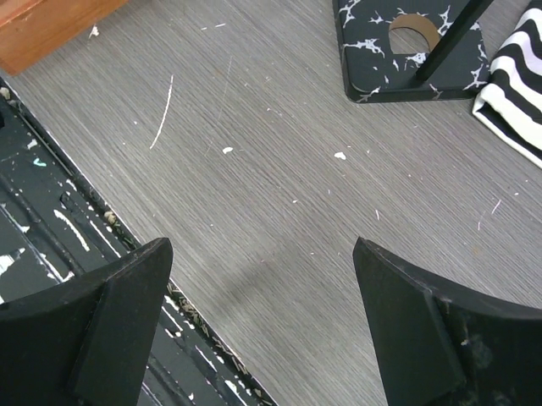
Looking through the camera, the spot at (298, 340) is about 27.8 cm away.
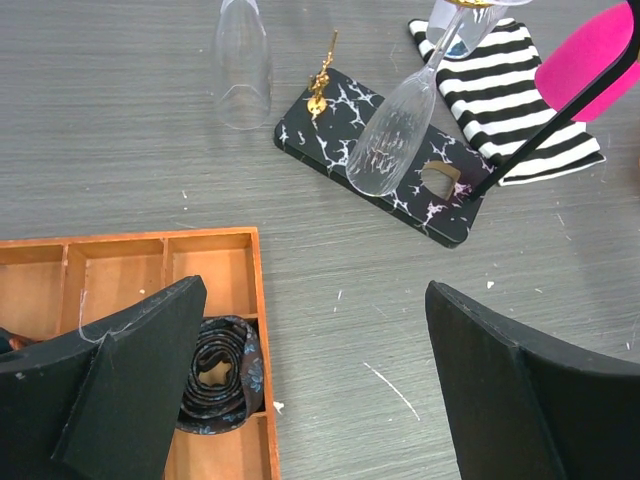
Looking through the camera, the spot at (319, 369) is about 39.4 cm away.
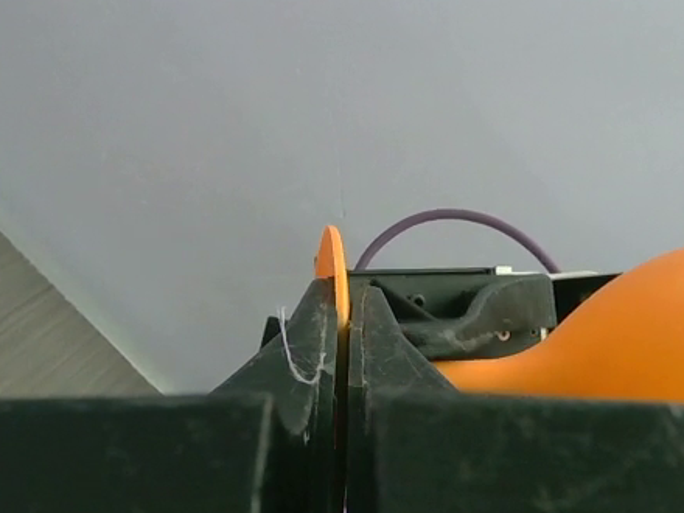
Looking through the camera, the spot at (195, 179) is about 71.5 cm away.
